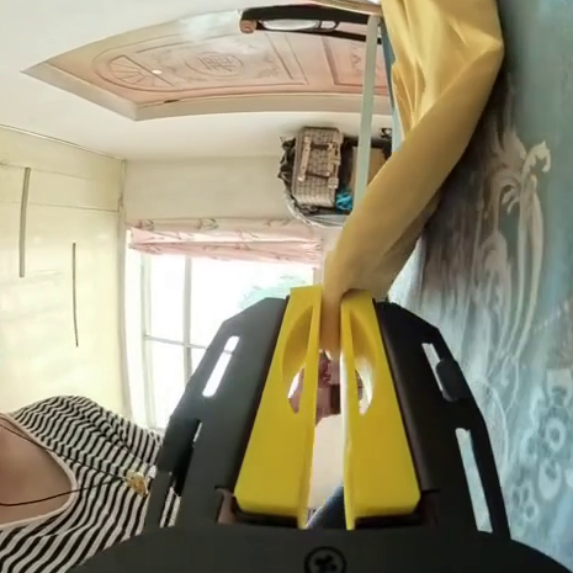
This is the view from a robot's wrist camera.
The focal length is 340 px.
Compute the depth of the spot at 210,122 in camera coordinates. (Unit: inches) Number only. 89.6
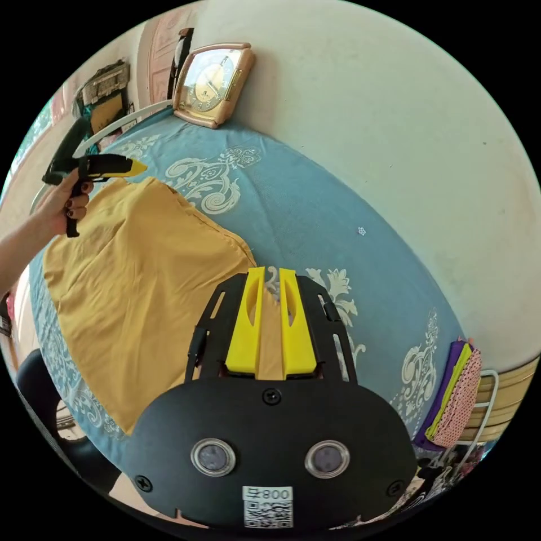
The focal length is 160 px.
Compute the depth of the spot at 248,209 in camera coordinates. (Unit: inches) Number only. 11.8
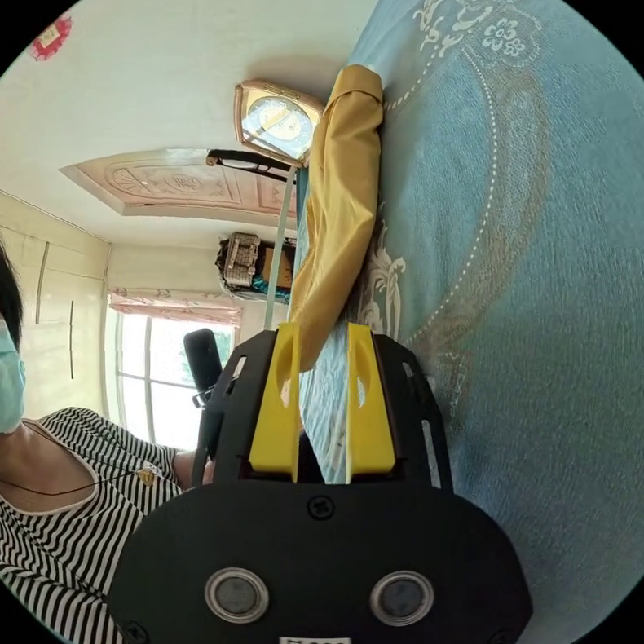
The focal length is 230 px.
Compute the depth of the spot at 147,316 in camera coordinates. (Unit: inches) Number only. 111.6
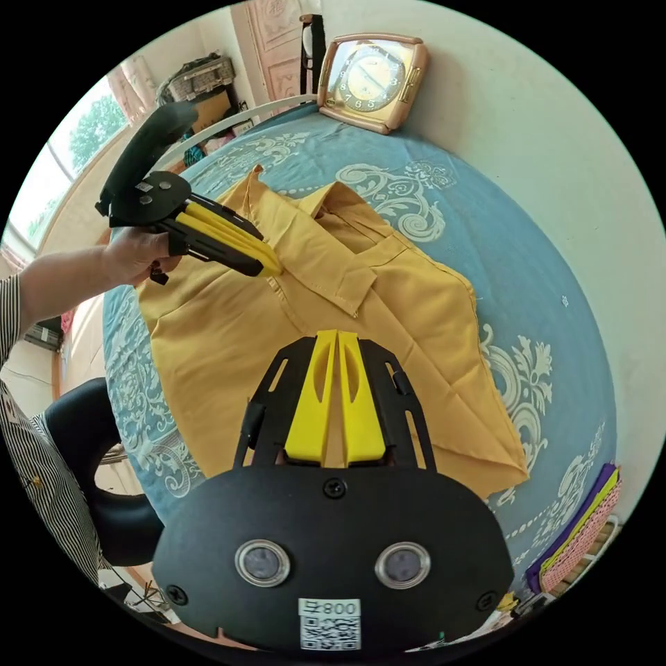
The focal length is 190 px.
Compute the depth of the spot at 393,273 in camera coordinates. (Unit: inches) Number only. 8.2
